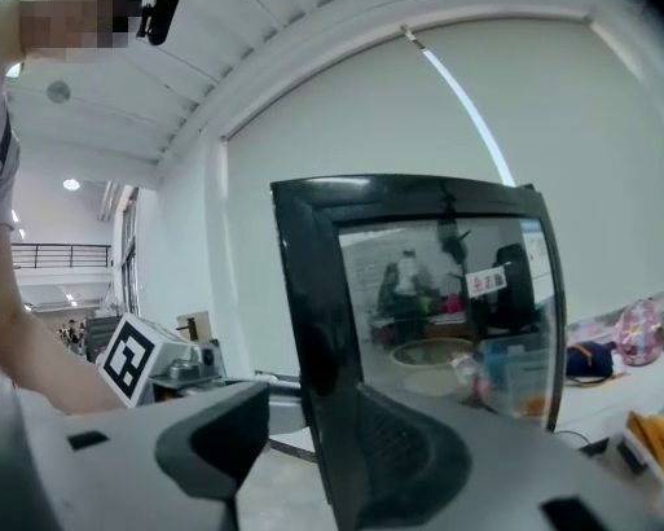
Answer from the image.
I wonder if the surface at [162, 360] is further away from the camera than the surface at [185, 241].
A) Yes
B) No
B
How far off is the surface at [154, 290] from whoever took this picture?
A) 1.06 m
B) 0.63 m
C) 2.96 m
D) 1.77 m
D
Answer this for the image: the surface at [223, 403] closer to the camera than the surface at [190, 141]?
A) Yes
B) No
A
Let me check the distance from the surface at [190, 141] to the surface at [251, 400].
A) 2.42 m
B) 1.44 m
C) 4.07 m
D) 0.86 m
A
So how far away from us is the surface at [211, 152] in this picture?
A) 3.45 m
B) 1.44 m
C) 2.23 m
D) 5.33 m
B
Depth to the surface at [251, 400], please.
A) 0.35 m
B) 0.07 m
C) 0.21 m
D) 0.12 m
B
